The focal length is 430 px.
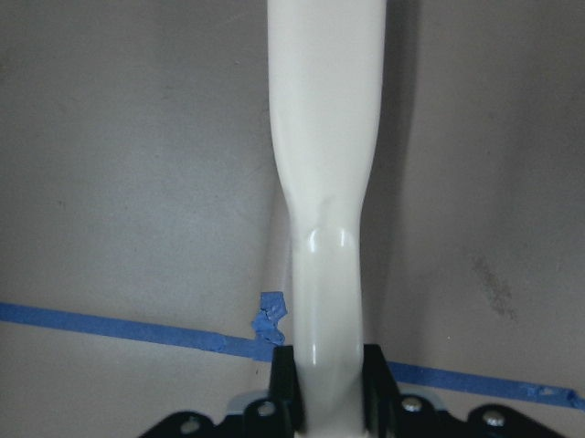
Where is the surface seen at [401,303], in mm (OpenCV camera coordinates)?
(57, 45, 224)

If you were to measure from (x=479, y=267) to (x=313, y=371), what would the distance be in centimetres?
12.5

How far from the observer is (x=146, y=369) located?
23.5 centimetres

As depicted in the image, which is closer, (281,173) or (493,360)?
(281,173)

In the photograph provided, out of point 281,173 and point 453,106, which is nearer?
point 281,173

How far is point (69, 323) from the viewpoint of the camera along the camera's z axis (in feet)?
0.766

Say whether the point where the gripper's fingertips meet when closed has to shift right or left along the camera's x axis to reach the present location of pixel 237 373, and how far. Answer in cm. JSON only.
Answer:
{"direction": "left", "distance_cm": 4.3}

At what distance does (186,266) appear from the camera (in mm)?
228

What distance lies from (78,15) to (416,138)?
0.603 ft

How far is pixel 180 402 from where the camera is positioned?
236mm

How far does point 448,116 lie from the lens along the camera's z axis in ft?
0.699

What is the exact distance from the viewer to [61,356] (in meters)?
0.237

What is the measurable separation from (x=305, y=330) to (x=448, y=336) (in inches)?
4.67

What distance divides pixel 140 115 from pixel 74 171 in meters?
0.047

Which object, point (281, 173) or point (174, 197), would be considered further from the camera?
point (174, 197)

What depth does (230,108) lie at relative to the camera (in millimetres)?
218

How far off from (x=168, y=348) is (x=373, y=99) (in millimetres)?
172

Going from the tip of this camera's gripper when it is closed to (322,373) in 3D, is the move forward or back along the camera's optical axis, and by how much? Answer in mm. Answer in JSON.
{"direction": "back", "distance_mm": 23}

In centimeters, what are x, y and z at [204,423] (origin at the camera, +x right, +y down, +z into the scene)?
(-2.3, 5.2, 10.7)

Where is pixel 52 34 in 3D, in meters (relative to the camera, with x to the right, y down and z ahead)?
(-0.125, -0.096, 0.218)

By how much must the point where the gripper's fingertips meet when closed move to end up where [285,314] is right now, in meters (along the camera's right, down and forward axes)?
(-0.016, -0.007, 0.067)

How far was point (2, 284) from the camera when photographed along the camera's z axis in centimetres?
23.4

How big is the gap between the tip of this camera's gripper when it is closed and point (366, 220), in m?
0.087

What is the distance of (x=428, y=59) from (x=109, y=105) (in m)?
0.164

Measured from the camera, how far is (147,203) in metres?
0.226
